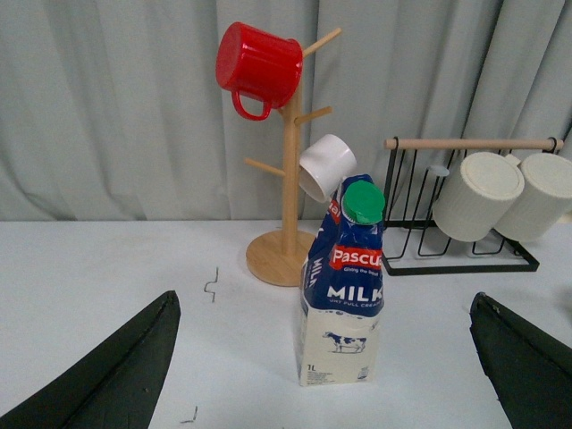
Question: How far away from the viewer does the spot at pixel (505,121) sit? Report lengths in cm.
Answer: 52.9 centimetres

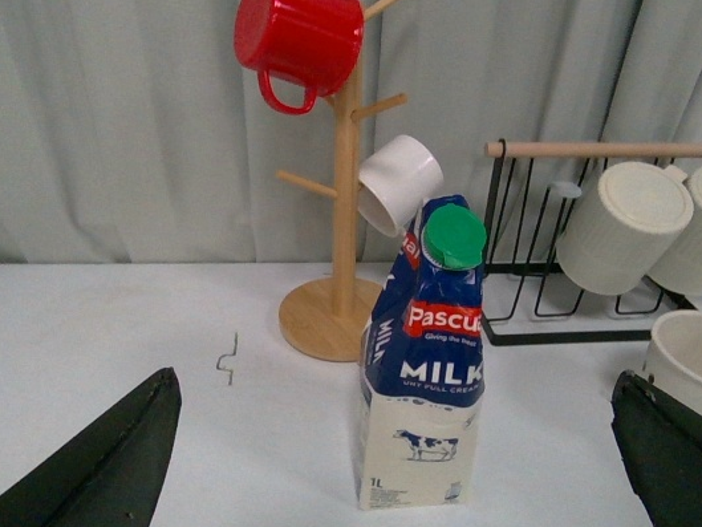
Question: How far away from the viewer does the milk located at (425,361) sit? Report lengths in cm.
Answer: 27.5 centimetres

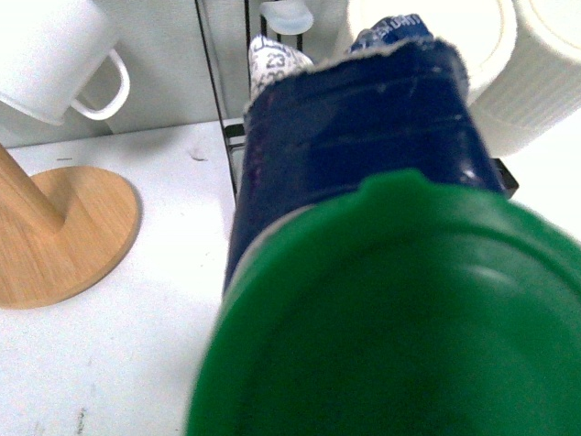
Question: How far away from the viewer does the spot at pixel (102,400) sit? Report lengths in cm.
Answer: 20.7 centimetres

